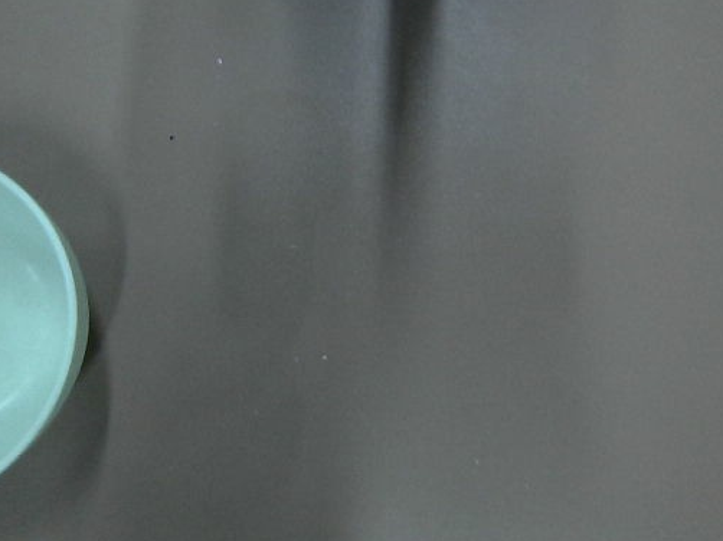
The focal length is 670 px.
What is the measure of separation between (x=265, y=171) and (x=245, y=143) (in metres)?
0.017

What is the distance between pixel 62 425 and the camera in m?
0.307

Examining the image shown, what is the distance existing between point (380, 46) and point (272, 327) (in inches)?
5.72

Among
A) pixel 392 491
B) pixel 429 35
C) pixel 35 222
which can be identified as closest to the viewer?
pixel 35 222

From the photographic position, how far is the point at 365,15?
0.324 metres

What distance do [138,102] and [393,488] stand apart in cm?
21.6

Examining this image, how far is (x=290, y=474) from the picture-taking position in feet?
0.996

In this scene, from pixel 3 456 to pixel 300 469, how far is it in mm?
118

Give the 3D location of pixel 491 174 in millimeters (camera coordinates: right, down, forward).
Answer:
(63, -46, 316)

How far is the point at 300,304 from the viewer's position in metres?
0.311

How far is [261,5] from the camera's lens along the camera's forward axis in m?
0.325

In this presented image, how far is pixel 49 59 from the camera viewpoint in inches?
12.69

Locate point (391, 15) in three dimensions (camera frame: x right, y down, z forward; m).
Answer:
(0.015, -0.126, 0.324)

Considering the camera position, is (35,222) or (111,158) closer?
(35,222)

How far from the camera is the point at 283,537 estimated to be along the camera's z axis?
0.987 feet

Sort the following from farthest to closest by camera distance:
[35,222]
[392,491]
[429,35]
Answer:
[429,35] → [392,491] → [35,222]

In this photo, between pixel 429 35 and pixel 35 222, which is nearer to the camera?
pixel 35 222

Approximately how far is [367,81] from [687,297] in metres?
0.184

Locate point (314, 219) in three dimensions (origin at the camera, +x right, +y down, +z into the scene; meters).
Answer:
(-0.022, -0.024, 0.314)

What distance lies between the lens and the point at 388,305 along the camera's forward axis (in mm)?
310

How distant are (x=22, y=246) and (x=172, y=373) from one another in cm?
8.7

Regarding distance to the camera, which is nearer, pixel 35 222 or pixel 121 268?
pixel 35 222

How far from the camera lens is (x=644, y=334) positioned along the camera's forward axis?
30.8 cm
